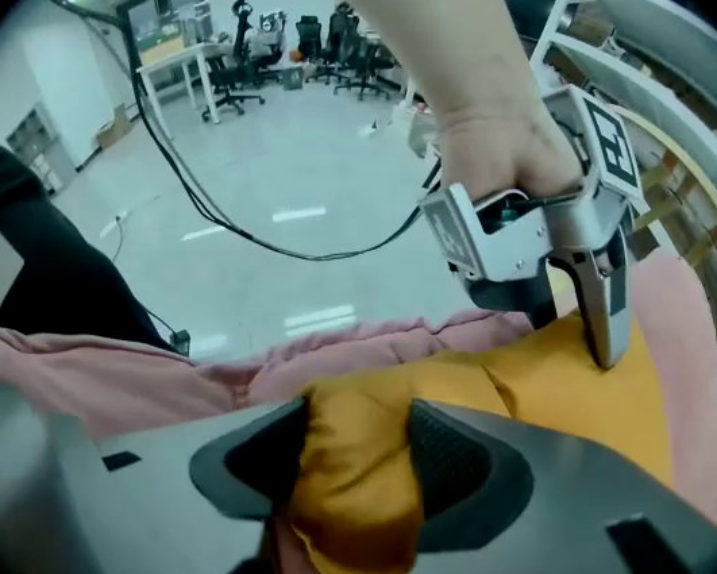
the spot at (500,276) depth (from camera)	9.9 cm
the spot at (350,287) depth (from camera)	76.2 cm
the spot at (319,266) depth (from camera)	80.4 cm
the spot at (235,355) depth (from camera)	63.1 cm
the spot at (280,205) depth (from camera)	96.8 cm
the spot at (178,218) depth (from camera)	93.3 cm
